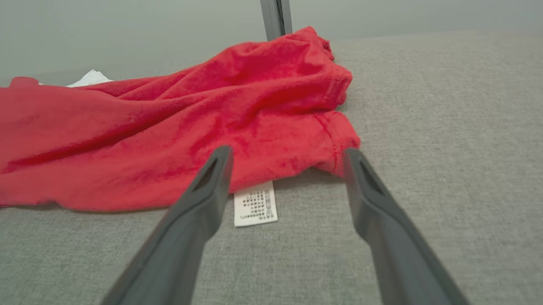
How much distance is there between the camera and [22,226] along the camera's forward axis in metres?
0.192

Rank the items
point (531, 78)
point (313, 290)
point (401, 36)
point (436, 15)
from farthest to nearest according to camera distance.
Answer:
point (436, 15) → point (401, 36) → point (531, 78) → point (313, 290)

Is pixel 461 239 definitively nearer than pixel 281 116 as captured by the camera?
Yes

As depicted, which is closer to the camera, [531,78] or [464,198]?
[464,198]

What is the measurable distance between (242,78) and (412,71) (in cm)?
16.4

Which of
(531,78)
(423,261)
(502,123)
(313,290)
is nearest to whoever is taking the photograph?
(423,261)

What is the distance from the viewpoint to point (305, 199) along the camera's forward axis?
168 millimetres

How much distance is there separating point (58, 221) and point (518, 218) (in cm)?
27.5

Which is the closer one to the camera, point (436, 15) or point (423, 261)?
point (423, 261)

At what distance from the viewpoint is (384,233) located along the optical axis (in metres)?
0.070

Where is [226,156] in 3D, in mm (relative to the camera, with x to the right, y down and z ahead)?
(-15, 1, 98)

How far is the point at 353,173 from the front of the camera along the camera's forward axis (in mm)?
91

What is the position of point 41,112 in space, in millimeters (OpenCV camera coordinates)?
(-188, -33, 233)

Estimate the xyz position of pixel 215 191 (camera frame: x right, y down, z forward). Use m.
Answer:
(-0.016, 0.011, 0.084)

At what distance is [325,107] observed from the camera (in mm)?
214

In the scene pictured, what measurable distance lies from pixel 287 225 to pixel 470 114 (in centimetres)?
16.3

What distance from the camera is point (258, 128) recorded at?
20.7 cm

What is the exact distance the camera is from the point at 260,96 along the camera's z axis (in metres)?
0.208

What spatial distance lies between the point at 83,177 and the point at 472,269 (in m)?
0.235

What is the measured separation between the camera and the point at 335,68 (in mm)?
211

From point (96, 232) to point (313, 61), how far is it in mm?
198

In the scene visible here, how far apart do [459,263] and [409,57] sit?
228mm

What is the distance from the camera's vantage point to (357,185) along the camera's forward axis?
85 mm
